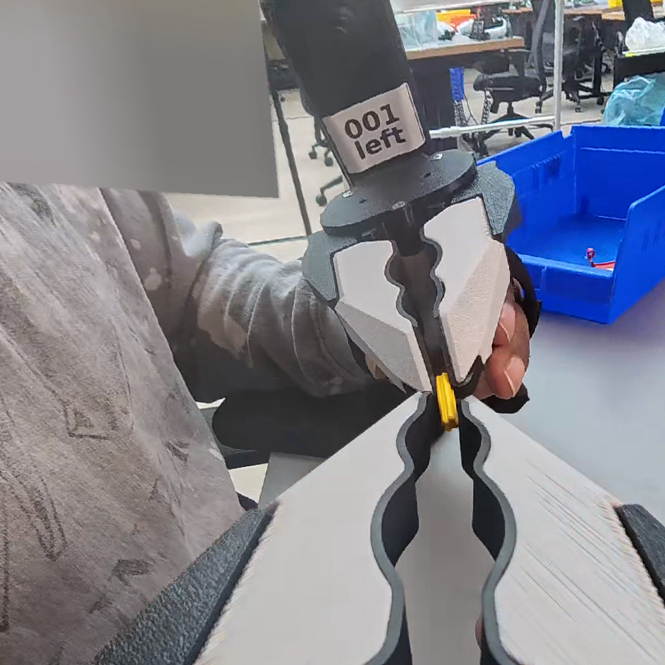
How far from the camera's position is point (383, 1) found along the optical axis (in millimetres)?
237

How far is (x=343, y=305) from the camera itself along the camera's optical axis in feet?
0.676

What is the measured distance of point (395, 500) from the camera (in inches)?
3.71

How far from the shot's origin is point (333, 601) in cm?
7.3

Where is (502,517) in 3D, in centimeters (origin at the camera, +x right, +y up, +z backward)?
(2.9, -3.2, -8.7)

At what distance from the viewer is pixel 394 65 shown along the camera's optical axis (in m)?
0.255

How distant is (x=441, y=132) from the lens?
252.3 cm

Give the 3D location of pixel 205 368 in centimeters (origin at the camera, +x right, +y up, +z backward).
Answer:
(-9.0, -3.4, -45.5)

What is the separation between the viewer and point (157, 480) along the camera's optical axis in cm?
26.8

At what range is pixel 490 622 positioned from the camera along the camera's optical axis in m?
0.066

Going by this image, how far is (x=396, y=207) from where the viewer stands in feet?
0.804
